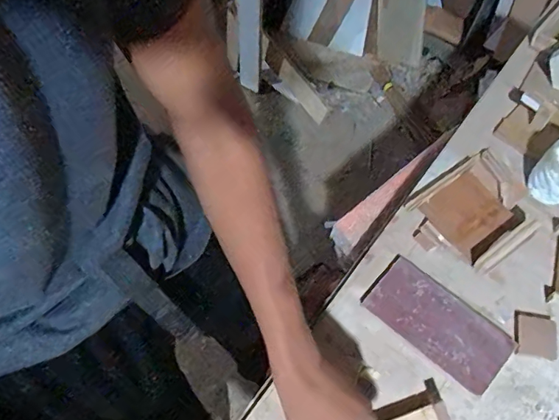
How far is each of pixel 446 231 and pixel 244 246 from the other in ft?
1.174

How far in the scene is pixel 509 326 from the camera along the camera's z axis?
0.597 metres

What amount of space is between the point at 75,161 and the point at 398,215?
0.492 m

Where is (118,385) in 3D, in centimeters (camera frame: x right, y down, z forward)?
(-23.3, 26.0, 70.4)

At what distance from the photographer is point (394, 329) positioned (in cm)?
61.7

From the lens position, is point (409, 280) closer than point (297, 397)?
No

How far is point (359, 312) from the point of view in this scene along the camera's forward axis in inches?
25.64

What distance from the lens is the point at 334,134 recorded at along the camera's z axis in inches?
70.12

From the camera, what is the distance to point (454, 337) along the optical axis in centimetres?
58.7

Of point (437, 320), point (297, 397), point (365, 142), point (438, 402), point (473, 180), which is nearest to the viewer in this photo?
point (297, 397)

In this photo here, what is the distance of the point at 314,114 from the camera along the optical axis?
1694 millimetres

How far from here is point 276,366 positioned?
458 millimetres

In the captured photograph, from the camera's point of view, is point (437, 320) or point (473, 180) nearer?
point (437, 320)

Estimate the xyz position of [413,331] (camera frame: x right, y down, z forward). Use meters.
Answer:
(0.184, 0.166, 0.604)

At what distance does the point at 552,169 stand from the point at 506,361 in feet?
0.876

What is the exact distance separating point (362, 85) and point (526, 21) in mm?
599

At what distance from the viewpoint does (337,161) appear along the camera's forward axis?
1743 millimetres

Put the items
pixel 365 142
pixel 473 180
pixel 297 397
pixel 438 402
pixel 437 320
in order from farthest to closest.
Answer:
pixel 365 142
pixel 473 180
pixel 437 320
pixel 438 402
pixel 297 397

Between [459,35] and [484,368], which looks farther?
[459,35]

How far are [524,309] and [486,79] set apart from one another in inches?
50.90

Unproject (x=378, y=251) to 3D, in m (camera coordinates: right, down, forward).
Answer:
(0.151, 0.063, 0.679)

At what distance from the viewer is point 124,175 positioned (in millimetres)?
373

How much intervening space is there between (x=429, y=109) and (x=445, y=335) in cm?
127.9
